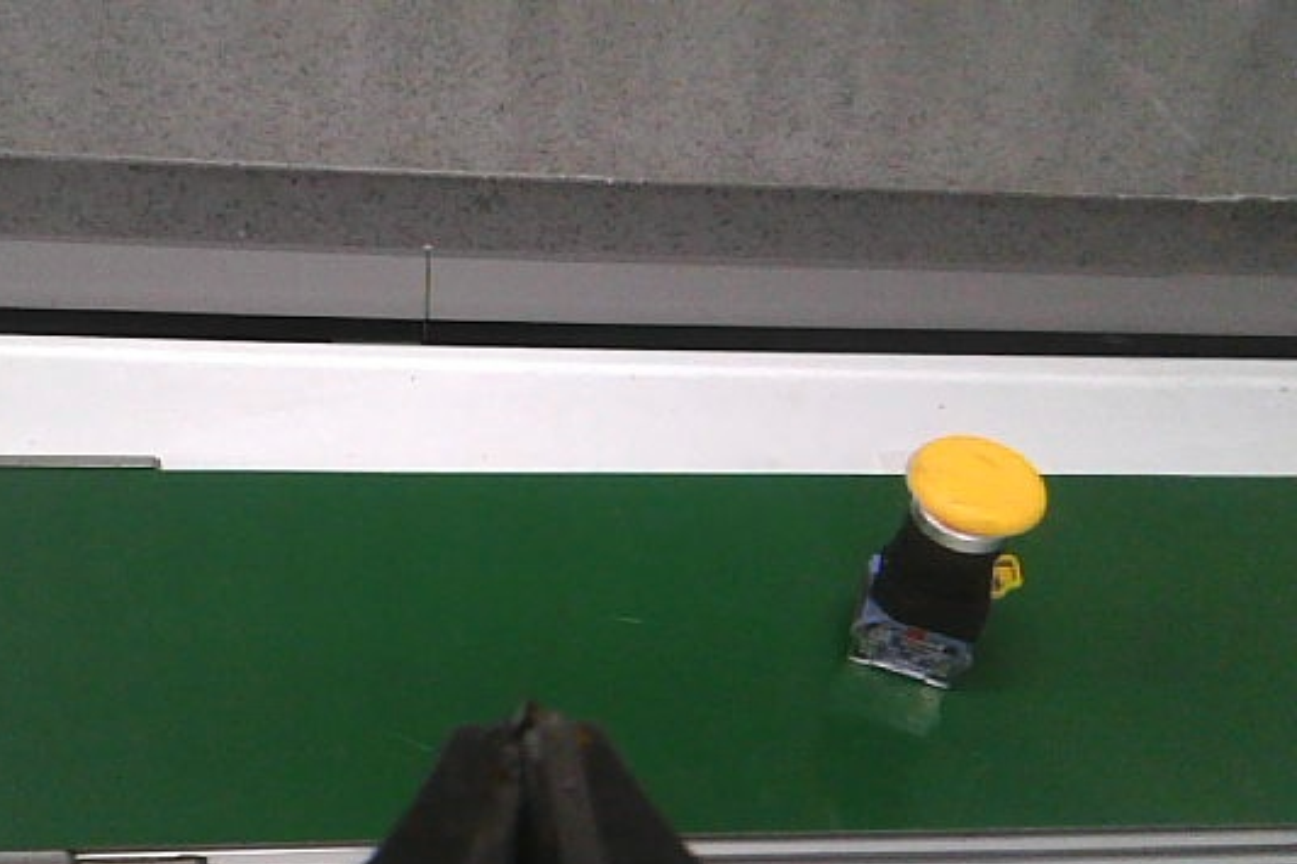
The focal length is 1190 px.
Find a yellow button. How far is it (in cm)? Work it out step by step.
Location: (974, 485)
Endpoints: (911, 486), (1045, 486)
Size in the image = 1045 - 911 = 134 px
True size ~ 3.8 cm
Depth = focal length * true size / size in the image = 1190 * 3.8 / 134 = 33.7 cm
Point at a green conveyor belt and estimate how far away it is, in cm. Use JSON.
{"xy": [115, 658], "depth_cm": 36.1}
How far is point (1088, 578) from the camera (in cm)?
41.1
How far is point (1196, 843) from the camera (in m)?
0.345
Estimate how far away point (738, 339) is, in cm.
60.8
